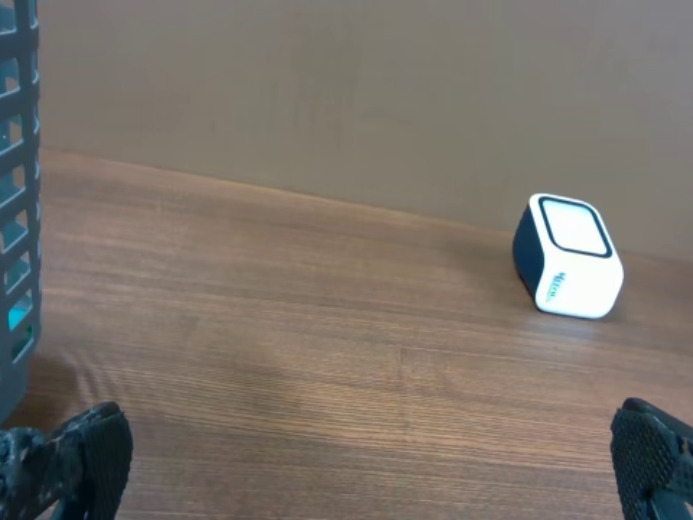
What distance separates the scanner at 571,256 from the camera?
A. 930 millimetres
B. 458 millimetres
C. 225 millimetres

B.

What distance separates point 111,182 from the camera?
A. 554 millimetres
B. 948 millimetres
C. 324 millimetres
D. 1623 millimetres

A.

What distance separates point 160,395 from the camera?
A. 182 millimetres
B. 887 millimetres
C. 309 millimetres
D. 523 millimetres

C.

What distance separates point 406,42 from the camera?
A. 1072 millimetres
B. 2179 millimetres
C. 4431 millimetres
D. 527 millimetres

D.

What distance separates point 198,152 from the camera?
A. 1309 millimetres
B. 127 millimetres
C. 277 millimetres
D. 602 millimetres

D.

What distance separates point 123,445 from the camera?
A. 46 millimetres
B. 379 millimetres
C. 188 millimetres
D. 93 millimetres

D.

